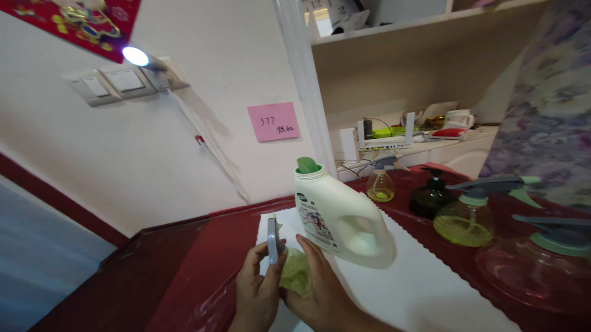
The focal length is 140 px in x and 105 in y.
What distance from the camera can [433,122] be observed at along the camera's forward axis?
2.704 feet

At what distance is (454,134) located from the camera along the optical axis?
0.623 m

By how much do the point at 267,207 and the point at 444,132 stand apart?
88.4 centimetres

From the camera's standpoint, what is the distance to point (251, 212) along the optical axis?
56.1cm

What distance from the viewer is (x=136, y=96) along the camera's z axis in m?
0.382

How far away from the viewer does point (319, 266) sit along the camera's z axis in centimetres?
23.8

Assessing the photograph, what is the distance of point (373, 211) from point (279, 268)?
19.0 cm

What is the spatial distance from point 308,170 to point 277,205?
0.367 meters

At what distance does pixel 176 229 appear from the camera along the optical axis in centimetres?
55.1

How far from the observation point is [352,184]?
57.7 cm

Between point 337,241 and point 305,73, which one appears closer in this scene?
point 337,241

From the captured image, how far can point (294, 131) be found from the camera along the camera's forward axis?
1.556ft

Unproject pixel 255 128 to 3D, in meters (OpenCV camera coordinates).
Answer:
(-0.111, -0.157, 0.459)

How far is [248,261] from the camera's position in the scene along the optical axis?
0.226 m

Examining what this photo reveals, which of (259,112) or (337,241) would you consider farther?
(259,112)

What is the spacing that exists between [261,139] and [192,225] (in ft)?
1.668

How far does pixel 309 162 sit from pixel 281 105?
290 mm

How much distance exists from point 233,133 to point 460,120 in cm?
99.6

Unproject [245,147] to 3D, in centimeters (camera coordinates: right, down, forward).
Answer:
(-15.0, -8.0, 48.6)

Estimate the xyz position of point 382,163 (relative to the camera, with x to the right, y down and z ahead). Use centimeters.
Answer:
(25.9, -0.8, 41.0)
